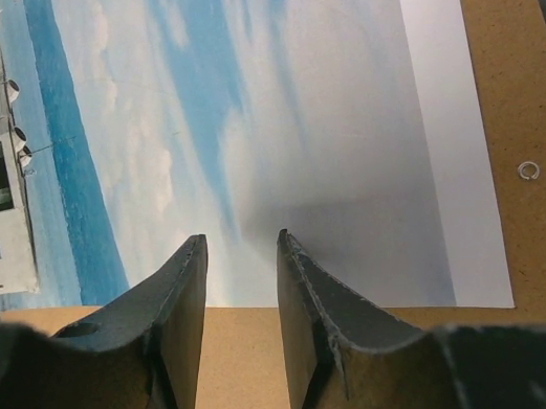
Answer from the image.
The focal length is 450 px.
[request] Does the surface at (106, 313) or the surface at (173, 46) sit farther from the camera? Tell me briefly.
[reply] That would be the surface at (173, 46).
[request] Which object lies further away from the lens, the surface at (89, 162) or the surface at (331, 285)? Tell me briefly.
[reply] The farther one is the surface at (89, 162).
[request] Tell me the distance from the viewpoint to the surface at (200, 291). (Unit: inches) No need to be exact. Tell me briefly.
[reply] Depth: 5 inches.
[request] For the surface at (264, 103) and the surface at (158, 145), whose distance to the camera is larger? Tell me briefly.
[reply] The surface at (158, 145) is further away.
